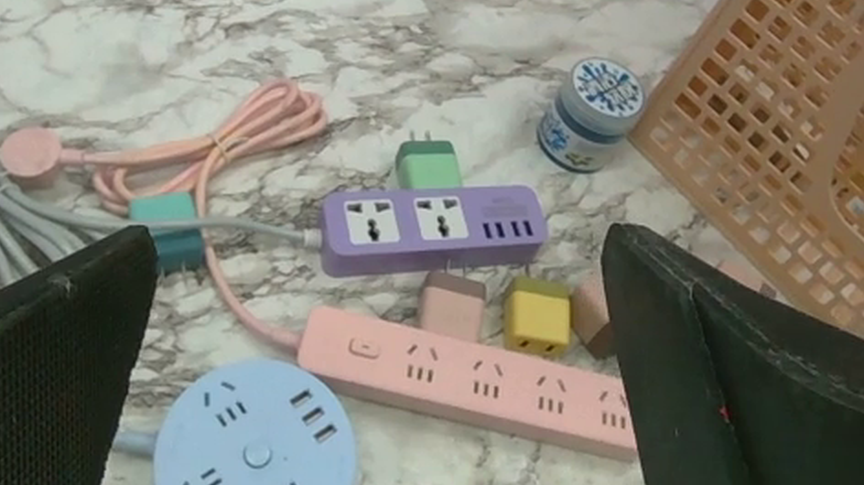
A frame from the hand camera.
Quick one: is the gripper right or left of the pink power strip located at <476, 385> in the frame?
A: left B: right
A: left

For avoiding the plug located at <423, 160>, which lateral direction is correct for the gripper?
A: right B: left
B: left

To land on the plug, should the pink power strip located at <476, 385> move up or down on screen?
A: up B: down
A: up

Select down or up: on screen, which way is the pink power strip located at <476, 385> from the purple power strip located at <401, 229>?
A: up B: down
B: down

